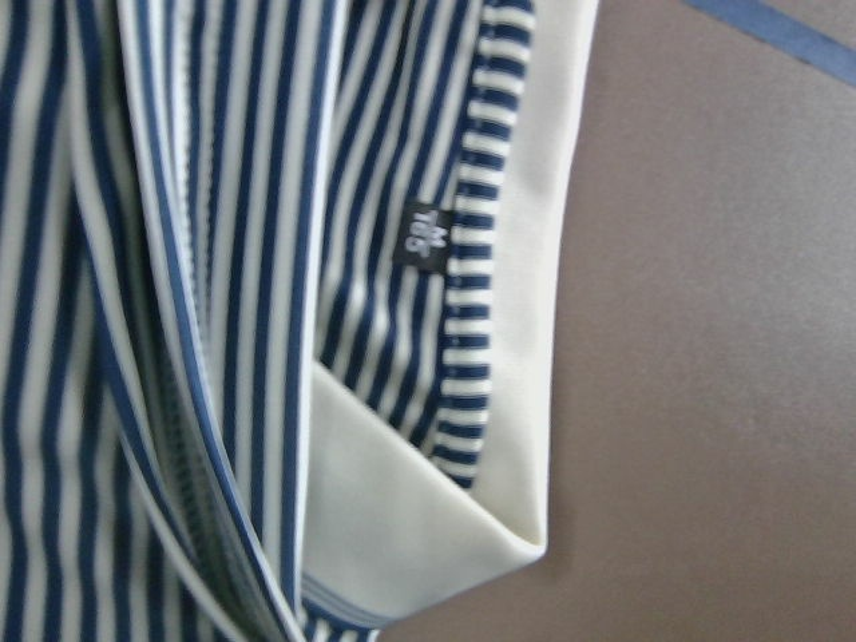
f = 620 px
**camera to the small black size label distance pls
I need it in mm.**
133 millimetres

**The small black size label — how wide is it in reality? I need it in mm.**
12 millimetres

